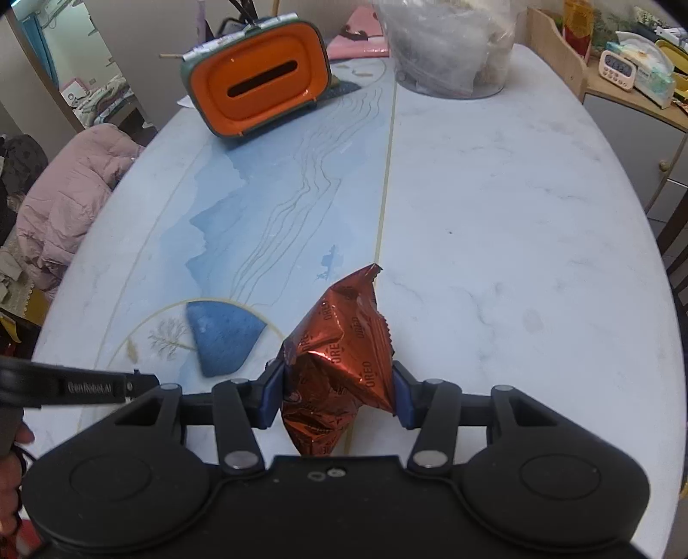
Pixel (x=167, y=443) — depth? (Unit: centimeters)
5.5 cm.
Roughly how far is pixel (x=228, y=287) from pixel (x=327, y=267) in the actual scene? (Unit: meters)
0.097 m.
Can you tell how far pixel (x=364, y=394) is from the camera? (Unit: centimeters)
11.3 cm.
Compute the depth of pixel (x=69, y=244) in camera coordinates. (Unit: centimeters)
67.4 cm.
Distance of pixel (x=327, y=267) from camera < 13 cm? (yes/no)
No.
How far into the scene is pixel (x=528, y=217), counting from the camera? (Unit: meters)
0.262 m.
